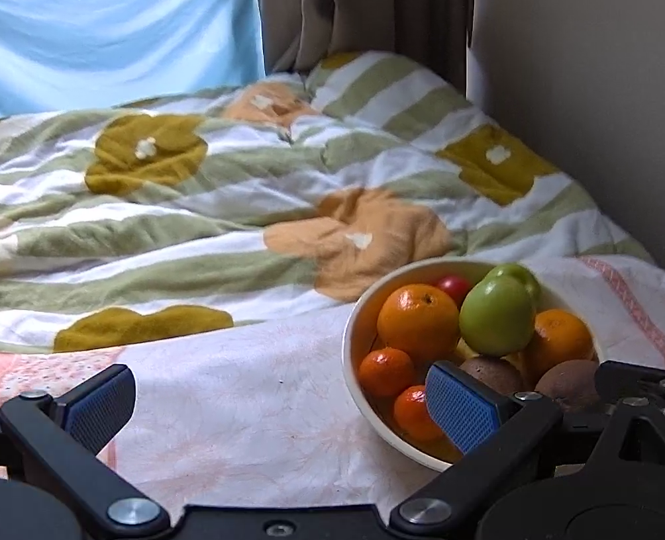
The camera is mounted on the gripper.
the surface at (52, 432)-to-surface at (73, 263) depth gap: 64 centimeters
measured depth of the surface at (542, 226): 75 centimeters
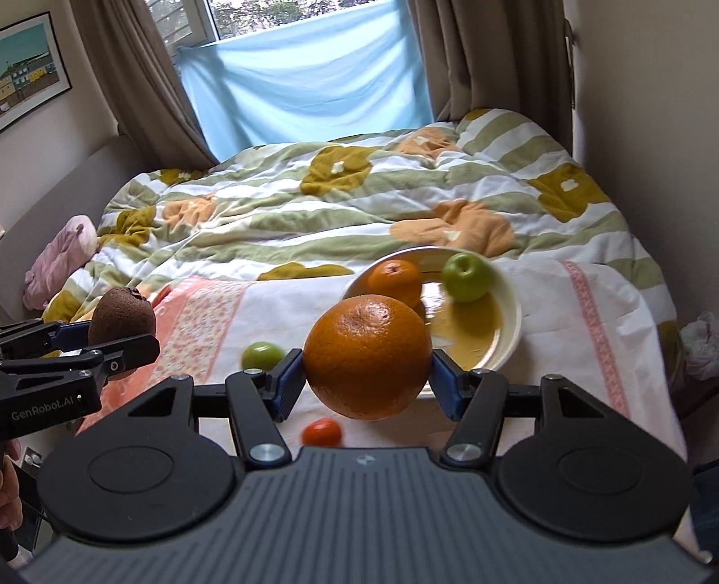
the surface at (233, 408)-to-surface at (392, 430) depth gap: 21 centimeters
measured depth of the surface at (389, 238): 75 centimeters
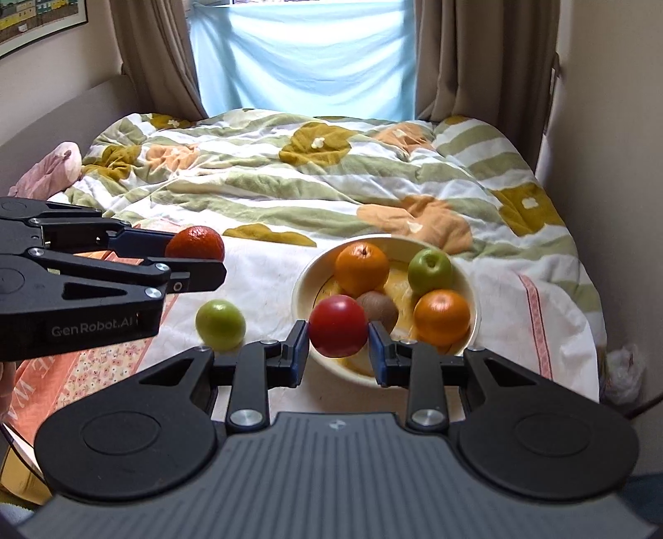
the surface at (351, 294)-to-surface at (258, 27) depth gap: 84 centimeters
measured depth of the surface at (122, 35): 103 centimeters
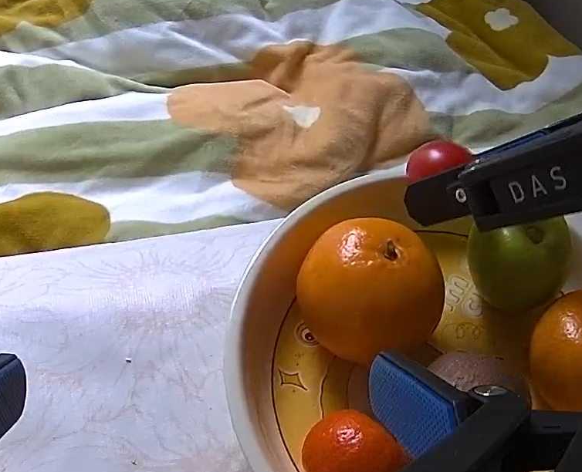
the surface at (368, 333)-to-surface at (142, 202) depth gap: 31 centimeters
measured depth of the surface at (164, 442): 22 centimeters
